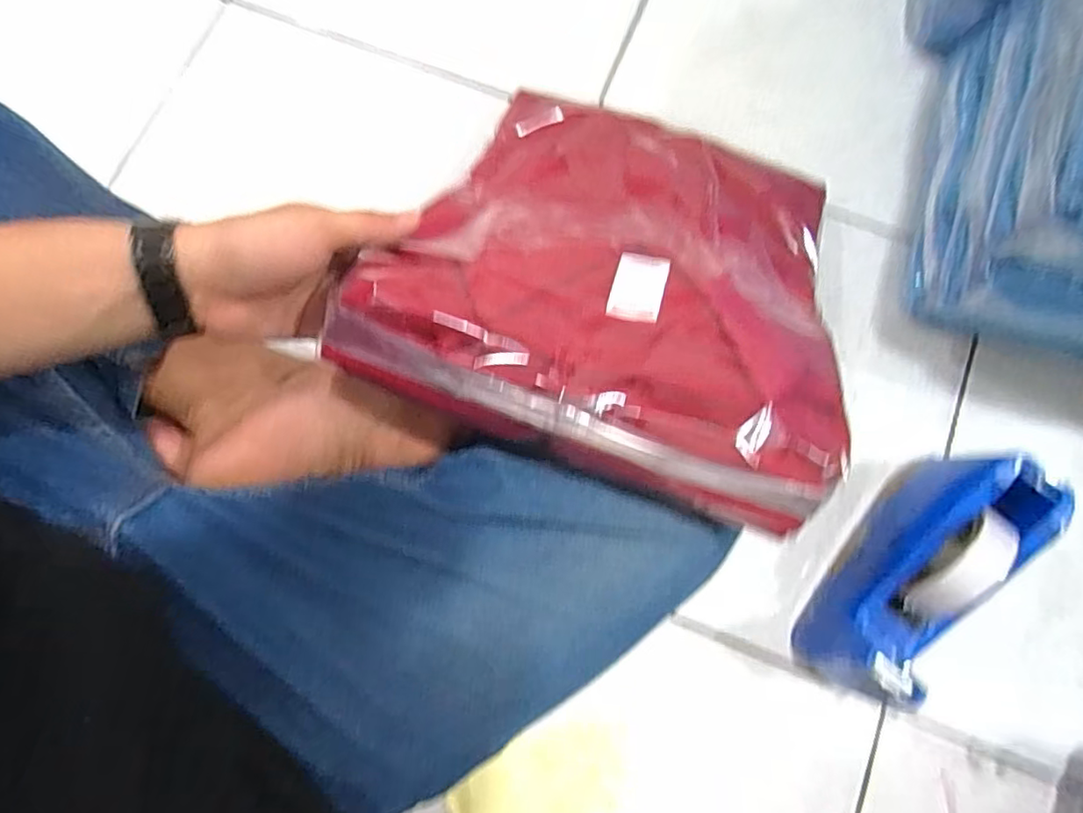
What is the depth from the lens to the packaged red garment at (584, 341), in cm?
41.7
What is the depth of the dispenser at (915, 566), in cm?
43.3
